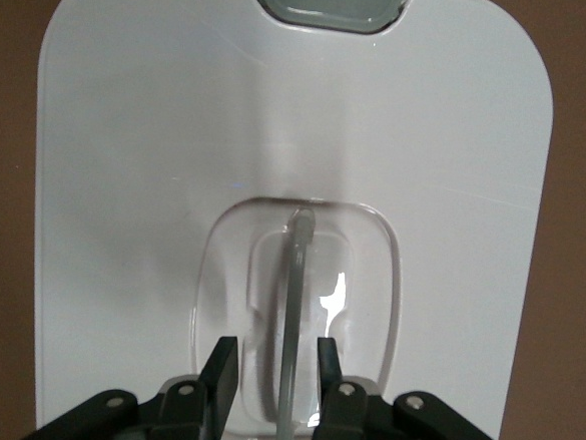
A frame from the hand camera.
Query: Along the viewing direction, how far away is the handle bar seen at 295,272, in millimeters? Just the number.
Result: 179
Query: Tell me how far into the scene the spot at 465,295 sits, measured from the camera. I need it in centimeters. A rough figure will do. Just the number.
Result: 19
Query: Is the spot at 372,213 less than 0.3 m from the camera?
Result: Yes
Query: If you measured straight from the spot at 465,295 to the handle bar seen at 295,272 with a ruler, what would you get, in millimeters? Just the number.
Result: 88
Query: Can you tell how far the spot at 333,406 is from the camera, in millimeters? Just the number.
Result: 108
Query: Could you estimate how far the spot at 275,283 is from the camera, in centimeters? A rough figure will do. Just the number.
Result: 18
